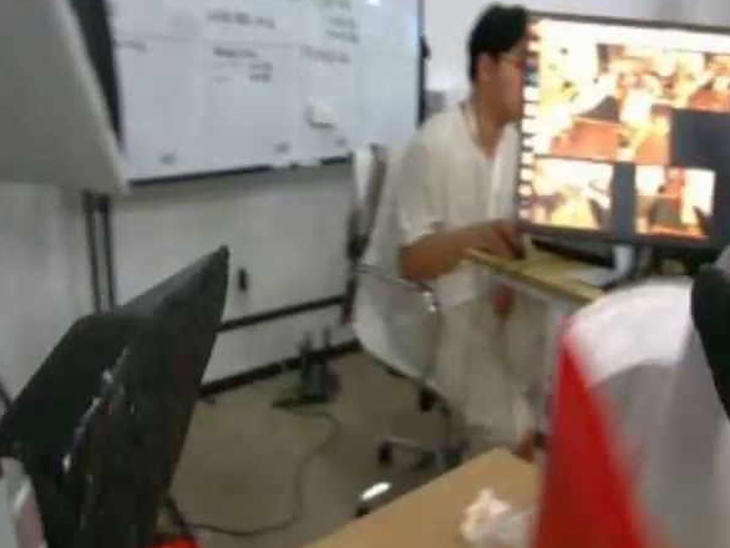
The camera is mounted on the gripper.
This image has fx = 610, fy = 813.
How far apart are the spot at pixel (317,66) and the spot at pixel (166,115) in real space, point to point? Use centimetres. 70.3 centimetres
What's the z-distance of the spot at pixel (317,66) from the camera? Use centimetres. 280.5 centimetres
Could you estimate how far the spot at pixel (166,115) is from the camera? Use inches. 96.9 inches
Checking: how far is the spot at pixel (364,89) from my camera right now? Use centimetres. 296.5 centimetres
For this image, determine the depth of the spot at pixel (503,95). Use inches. 72.3 inches
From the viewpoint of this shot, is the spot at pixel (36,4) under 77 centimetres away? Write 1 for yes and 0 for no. 0
